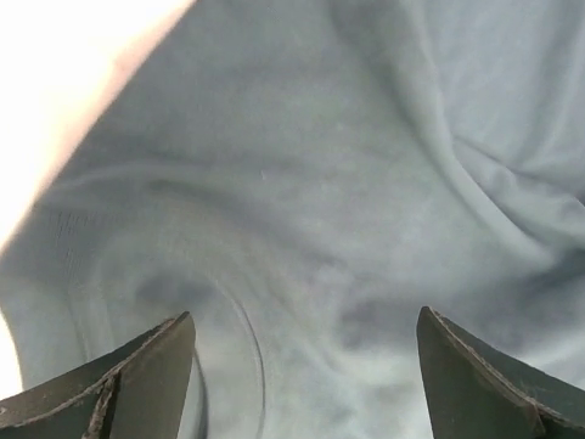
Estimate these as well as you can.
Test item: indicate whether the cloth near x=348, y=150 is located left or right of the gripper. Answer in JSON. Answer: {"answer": "right"}
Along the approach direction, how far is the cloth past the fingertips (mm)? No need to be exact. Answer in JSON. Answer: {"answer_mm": 73}
